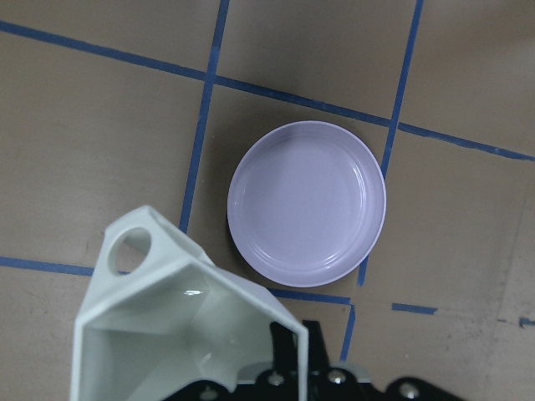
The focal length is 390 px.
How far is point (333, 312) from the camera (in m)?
0.512
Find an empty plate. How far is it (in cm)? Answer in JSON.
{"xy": [308, 203], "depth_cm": 47.8}
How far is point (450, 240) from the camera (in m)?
0.541
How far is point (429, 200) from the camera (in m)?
0.524
